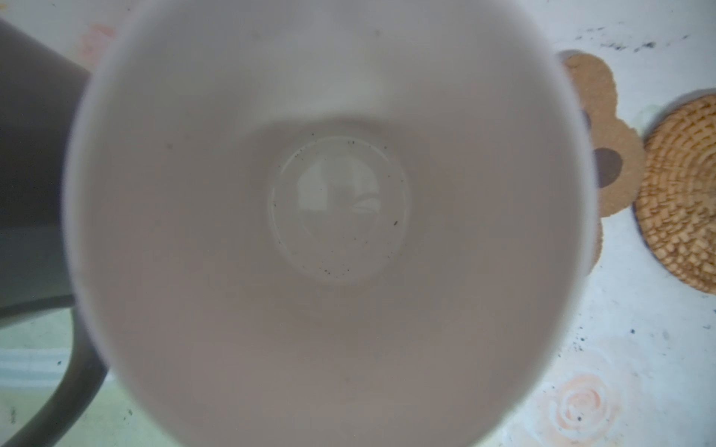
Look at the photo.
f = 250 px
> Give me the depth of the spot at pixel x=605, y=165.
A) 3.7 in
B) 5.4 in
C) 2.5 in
B)
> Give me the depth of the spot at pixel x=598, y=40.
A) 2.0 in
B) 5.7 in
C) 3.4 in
B)
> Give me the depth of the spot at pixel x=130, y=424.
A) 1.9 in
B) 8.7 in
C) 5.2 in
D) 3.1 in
C)
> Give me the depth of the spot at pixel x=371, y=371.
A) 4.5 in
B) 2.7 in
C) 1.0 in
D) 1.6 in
B)
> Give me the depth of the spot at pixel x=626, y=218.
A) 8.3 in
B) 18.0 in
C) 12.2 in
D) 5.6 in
D)
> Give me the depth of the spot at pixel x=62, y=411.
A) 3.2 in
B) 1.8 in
A)
